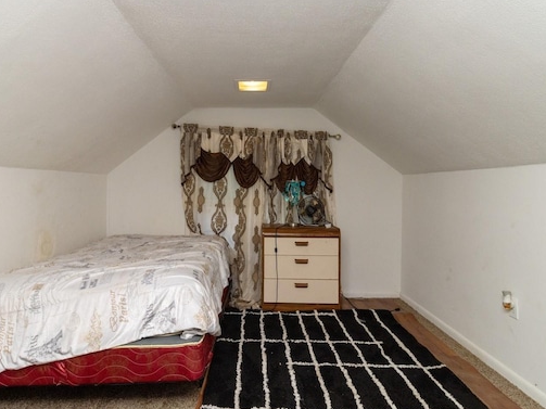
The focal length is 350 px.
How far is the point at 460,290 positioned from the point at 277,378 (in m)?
1.58

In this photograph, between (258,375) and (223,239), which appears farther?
(223,239)

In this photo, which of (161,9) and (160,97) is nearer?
(161,9)

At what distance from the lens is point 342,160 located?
383 centimetres

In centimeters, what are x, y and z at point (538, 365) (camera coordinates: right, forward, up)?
(142, 204, -86)

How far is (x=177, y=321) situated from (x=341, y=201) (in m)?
2.47

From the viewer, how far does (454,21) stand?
149 cm

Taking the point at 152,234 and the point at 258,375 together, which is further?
the point at 152,234

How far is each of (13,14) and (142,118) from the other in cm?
175

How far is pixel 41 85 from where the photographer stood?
5.45 feet

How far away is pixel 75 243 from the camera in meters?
2.98

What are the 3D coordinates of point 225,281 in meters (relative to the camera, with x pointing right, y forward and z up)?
(-0.39, 2.83, -0.62)

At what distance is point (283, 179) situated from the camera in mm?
3671

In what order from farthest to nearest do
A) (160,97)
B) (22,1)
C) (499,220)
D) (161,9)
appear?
1. (160,97)
2. (499,220)
3. (161,9)
4. (22,1)

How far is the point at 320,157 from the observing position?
3717mm

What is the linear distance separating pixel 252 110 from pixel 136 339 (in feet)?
8.71

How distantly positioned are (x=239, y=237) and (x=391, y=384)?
6.62 ft

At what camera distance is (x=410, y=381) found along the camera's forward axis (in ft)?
7.06

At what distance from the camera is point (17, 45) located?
1346 millimetres

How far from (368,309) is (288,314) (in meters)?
0.76

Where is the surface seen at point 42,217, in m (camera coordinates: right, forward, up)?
(-1.71, 2.50, -0.10)

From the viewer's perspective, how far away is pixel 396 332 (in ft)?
9.37

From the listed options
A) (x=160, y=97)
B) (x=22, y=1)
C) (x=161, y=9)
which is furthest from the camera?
(x=160, y=97)
